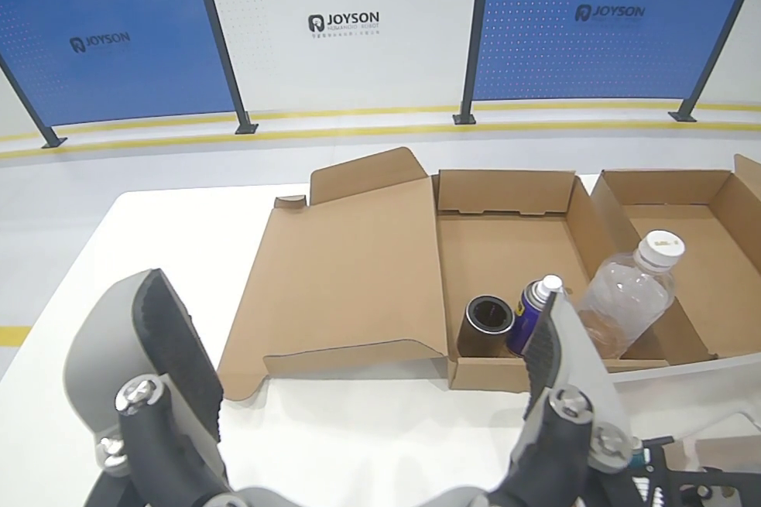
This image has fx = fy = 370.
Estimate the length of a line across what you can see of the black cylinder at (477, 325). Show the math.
Actual size ≈ 4.5 cm
Endpoints: (462, 321), (506, 334)
Size in pixels = √((506 - 462)² + (334 - 321)²) = 46 px
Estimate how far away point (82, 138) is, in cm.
264.3
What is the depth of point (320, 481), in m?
0.360
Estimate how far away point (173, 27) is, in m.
2.111
